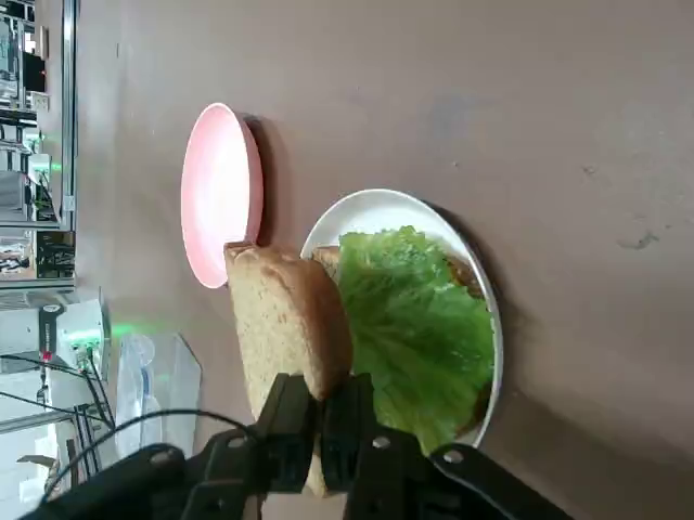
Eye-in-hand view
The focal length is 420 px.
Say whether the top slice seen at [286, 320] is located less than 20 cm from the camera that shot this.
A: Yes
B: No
A
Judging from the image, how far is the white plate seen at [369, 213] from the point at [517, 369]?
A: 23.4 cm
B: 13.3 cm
B
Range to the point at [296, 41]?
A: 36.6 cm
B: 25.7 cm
A
